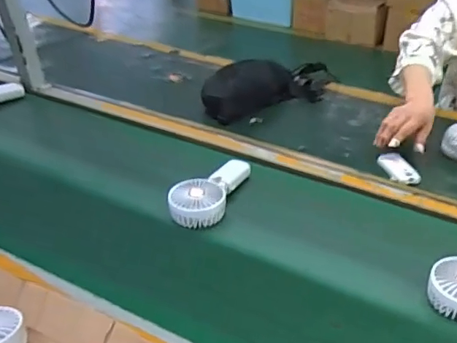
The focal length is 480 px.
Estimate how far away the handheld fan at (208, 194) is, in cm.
80.3
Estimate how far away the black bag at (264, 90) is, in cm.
112.7
